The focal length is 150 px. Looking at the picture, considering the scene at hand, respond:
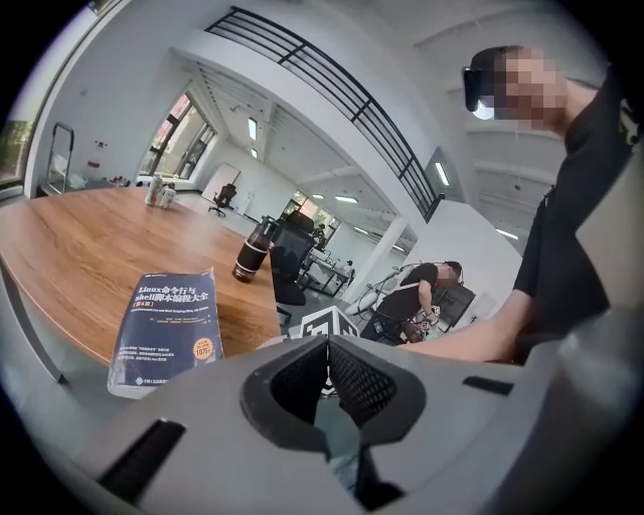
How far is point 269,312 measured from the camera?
18.63 inches

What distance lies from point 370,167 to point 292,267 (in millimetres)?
2148

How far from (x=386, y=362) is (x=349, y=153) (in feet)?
8.938

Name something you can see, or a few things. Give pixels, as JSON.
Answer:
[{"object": "seated person", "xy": [419, 297]}, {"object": "book", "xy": [166, 322]}]

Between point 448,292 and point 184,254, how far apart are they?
336.8 cm

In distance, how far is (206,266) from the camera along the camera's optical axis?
0.465 meters

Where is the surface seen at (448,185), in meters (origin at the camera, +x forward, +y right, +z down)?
(4.500, 4.669, -2.808)

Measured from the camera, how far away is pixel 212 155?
14.204 ft

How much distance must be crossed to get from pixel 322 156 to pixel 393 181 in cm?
173.8

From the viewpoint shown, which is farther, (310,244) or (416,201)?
(416,201)

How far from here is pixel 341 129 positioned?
75.23 inches

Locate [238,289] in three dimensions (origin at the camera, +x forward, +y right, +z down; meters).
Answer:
(0.481, -0.299, 0.104)

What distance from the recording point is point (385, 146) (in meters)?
2.465

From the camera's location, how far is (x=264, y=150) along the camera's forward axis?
4353 mm

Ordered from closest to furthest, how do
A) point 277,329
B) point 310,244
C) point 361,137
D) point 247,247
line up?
1. point 277,329
2. point 247,247
3. point 310,244
4. point 361,137

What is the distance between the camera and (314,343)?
92 millimetres

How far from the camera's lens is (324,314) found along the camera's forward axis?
0.197m

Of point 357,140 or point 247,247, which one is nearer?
point 247,247
